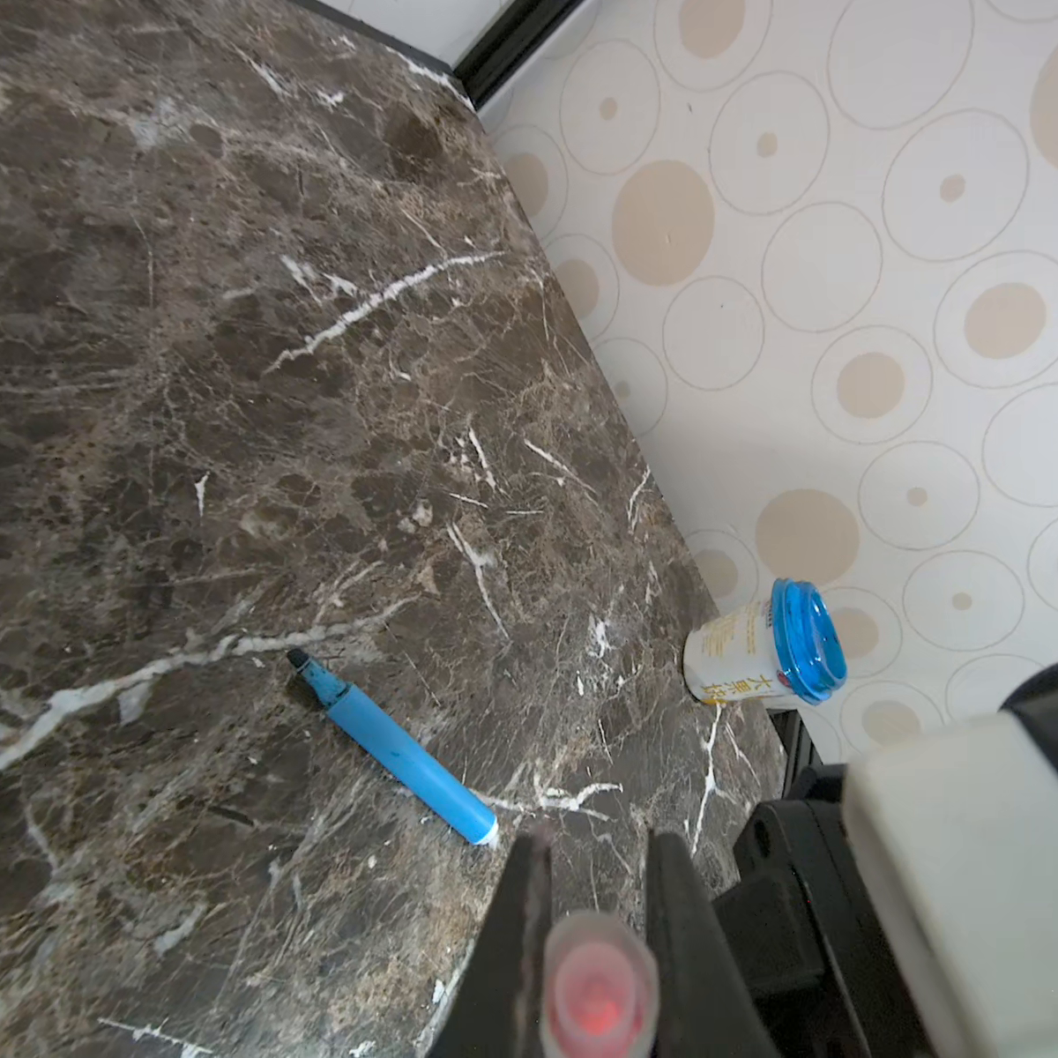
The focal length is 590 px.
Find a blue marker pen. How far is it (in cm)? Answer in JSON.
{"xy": [357, 714], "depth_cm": 24.3}
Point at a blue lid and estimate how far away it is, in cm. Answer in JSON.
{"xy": [809, 651], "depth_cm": 45.2}
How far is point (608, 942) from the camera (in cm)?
7.0
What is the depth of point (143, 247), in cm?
24.9
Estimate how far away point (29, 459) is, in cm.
19.3
